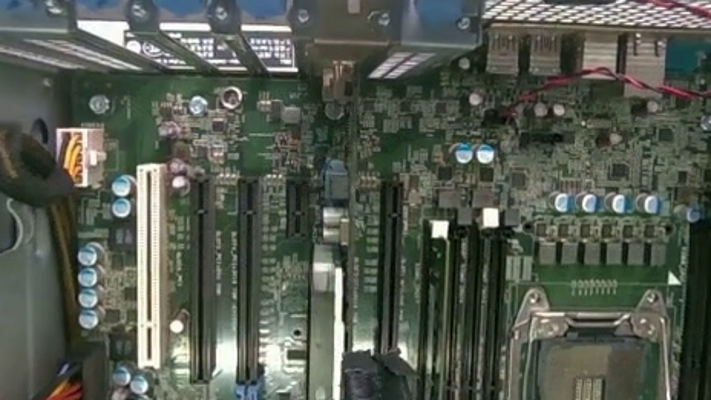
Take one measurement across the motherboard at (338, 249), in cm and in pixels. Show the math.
Actual span ≈ 27.1 cm
Edges: (80, 247), (687, 252)
Span in the image = √((687 - 80)² + (252 - 247)²) = 607 px
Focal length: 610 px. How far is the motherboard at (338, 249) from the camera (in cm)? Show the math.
Distance from the camera = focal length · actual span / span in the image = 610 · 27.1 / 607 = 27.2 cm
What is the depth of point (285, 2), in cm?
14.5
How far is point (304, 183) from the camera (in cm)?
26.3
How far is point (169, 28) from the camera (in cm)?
15.2
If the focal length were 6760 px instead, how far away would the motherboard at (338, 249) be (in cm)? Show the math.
Distance from the camera = focal length · actual span / span in the image = 6760 · 27.1 / 607 = 301.8 cm
